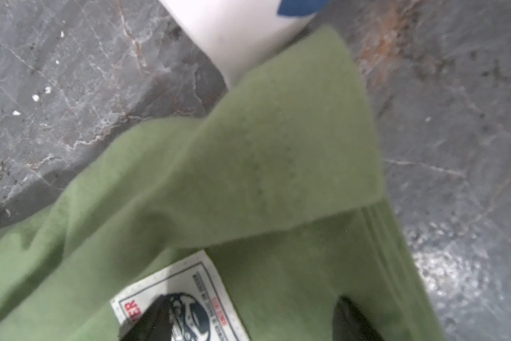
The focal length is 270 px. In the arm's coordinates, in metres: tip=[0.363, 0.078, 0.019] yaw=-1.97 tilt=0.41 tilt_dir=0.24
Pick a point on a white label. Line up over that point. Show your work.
White label: at (218, 290)
Going straight down, the gripper lands at: (252, 309)
Offset right in the image ≈ -0.012 m
Offset up in the image ≈ 0.006 m
Image right, in the arm's axes = (cos(yaw), sin(yaw)) = (cos(-1.97), sin(-1.97)) = (-0.389, -0.921)
Image up, in the arm's axes = (-sin(yaw), cos(yaw)) = (0.921, -0.389)
Move = offset right * image right + offset up * image up = -0.012 * (-0.389, -0.921) + 0.006 * (0.921, -0.389) = (0.010, 0.009) m
New position = tip + move = (0.363, 0.078) + (0.010, 0.009) = (0.373, 0.087) m
Distance to move = sqrt(0.010^2 + 0.009^2) = 0.013 m
Already lined up (within 0.02 m)? 0.013 < 0.02, so yes
